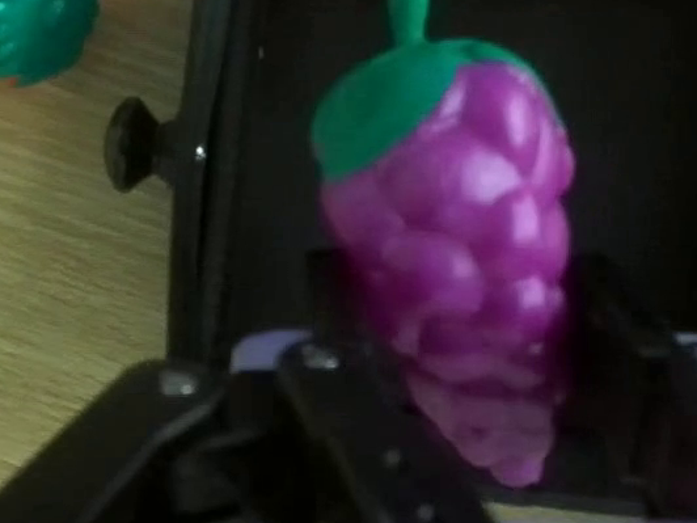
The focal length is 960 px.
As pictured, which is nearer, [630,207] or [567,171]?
[567,171]

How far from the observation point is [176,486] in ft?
0.357

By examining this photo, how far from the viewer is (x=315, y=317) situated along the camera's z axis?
0.474 ft

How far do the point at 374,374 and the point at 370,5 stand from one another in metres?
0.166

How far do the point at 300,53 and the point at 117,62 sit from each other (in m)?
0.052

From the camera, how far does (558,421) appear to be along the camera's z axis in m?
0.169

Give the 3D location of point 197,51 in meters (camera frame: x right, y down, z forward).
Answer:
(-0.033, -0.046, 0.207)

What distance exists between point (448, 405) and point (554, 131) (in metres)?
0.050

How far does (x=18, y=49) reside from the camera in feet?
0.763

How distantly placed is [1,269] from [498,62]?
0.556 feet

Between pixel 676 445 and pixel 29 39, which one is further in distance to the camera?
pixel 29 39

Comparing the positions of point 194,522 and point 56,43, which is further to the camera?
point 56,43

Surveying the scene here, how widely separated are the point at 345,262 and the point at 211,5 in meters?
0.082

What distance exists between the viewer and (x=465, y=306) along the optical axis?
154mm

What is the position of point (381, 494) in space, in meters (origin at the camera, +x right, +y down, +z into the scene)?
(0.003, 0.022, 0.094)

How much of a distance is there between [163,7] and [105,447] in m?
0.187

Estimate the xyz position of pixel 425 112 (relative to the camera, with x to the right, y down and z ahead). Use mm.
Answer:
(12, -24, 153)

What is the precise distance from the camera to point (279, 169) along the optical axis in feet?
0.881

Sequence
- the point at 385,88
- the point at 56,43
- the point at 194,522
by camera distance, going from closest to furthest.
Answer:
the point at 194,522
the point at 385,88
the point at 56,43

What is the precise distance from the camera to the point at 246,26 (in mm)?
261

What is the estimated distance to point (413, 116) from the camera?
15.3 centimetres

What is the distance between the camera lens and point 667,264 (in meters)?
0.274

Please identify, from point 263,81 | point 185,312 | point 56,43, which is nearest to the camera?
point 185,312
